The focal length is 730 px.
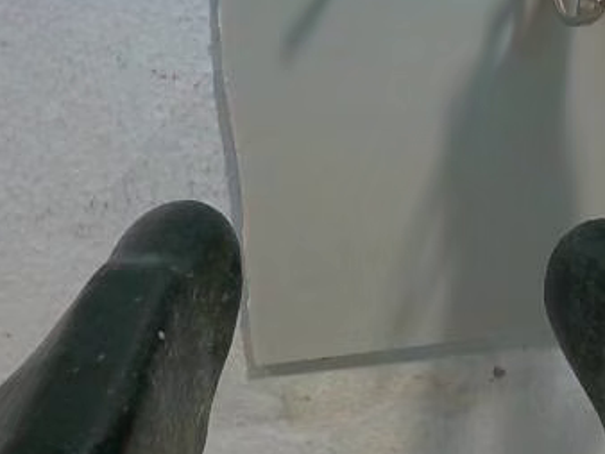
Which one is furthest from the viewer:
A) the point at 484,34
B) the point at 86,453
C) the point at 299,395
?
the point at 299,395

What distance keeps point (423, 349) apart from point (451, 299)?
2.4 centimetres

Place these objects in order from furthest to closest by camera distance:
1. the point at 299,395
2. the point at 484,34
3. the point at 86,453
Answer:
the point at 299,395 → the point at 484,34 → the point at 86,453

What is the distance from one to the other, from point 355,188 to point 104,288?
173mm

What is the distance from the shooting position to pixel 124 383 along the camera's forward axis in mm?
64

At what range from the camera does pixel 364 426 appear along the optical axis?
29.0 centimetres

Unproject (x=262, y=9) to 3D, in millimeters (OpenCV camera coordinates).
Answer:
(-12, -66, 219)

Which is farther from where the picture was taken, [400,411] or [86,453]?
[400,411]

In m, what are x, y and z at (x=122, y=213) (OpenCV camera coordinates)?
(-0.060, -0.005, 0.247)

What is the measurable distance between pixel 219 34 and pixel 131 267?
0.16 meters

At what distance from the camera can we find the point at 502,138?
0.24 metres

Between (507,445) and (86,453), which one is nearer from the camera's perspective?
(86,453)

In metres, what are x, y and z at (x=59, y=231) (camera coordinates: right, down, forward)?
(-0.081, 0.001, 0.249)

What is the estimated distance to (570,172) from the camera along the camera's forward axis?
245 mm

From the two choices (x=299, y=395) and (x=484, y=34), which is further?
(x=299, y=395)

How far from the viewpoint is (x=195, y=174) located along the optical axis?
9.52 inches

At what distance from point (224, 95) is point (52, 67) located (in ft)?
0.17

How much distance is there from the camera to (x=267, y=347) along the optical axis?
0.27 meters

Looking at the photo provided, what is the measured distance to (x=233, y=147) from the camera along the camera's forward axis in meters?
0.24

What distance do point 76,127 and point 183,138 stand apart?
1.33 inches

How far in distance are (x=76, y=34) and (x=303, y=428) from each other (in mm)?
166

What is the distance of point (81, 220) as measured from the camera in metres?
0.25

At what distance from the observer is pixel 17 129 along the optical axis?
0.768 feet
